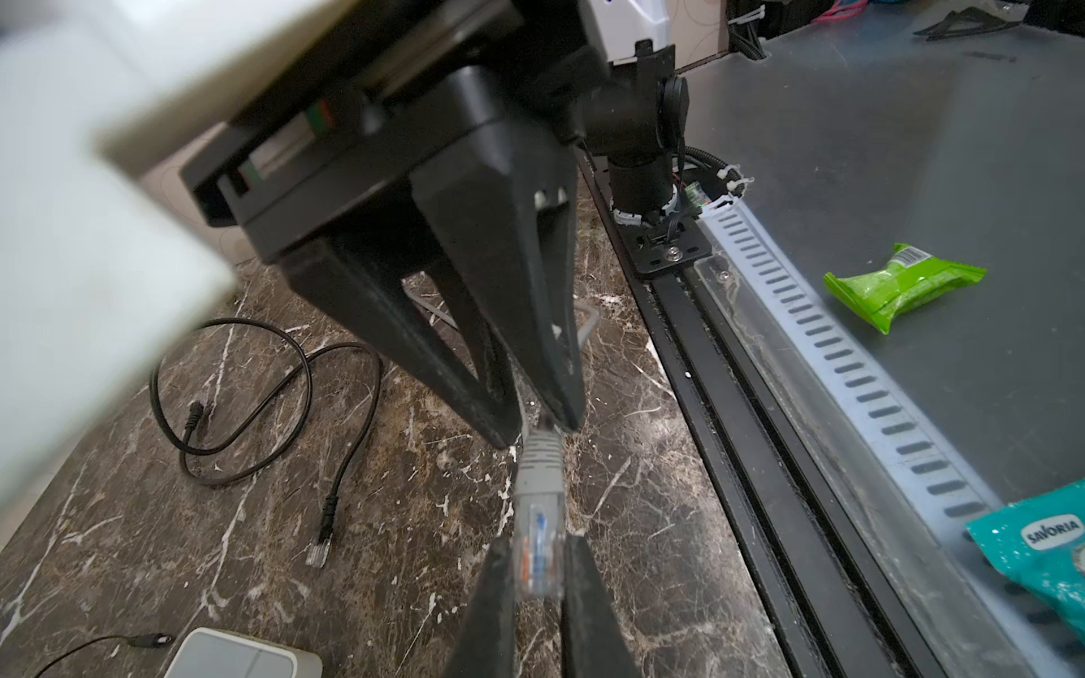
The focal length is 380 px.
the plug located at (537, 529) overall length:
0.05m
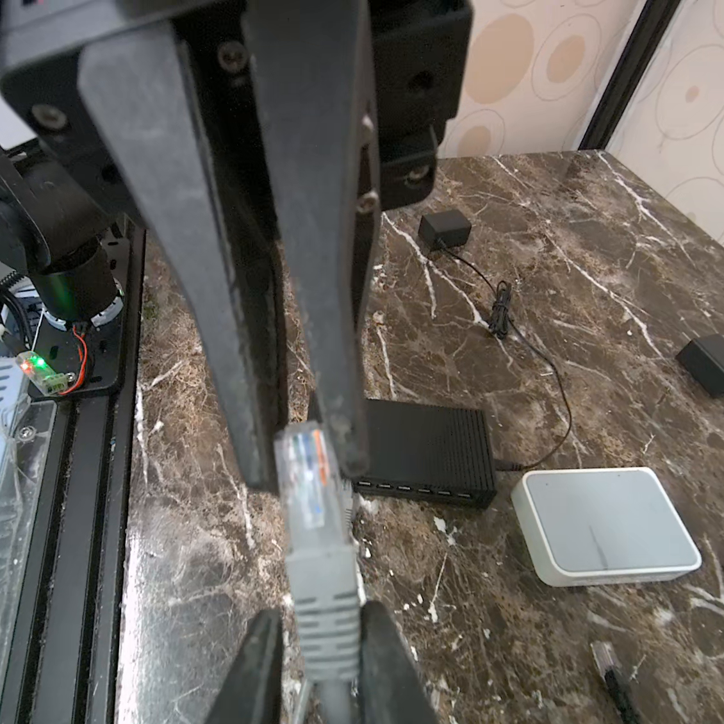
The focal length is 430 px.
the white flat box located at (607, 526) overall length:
0.11m
